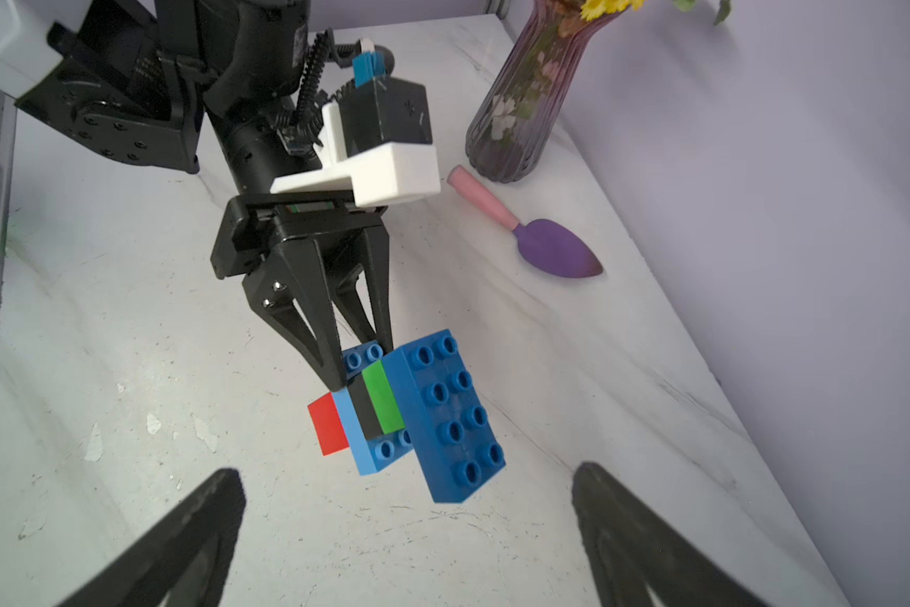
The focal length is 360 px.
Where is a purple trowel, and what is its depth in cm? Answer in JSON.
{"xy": [552, 248], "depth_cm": 44.0}
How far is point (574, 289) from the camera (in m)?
0.433
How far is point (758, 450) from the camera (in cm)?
40.7
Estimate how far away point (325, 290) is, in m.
0.194
